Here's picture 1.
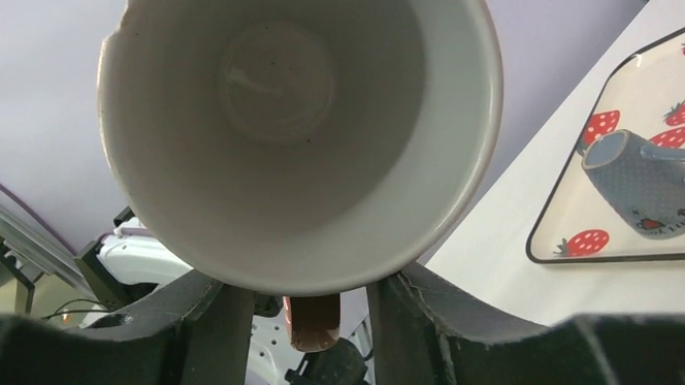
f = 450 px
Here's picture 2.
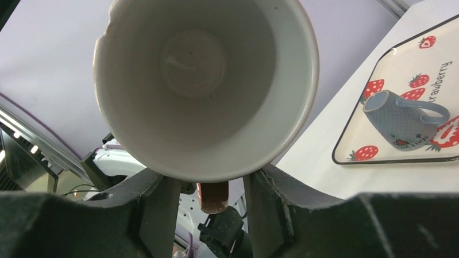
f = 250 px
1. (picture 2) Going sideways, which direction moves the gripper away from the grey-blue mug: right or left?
left
